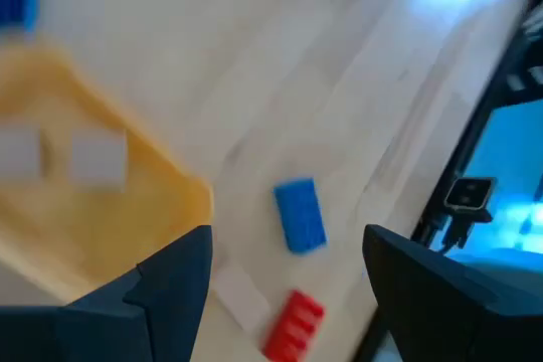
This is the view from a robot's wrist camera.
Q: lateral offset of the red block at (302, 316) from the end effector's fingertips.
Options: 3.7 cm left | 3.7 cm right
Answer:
3.7 cm right
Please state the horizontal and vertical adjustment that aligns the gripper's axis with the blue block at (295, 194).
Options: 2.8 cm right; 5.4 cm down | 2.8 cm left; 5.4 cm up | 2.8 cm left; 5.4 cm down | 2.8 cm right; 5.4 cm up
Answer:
2.8 cm right; 5.4 cm down
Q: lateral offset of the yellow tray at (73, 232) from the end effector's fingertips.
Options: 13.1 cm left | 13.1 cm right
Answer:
13.1 cm left
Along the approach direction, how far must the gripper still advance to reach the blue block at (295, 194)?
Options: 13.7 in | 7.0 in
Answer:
7.0 in
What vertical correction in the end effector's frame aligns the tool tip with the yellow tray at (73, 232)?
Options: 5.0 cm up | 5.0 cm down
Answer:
5.0 cm down
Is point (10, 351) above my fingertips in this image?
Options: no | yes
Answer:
no
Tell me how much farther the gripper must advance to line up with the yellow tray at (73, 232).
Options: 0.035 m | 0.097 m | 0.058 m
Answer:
0.097 m
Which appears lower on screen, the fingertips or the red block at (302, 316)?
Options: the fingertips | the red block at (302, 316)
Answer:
the red block at (302, 316)
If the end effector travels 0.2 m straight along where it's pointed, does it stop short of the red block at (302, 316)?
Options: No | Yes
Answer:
No
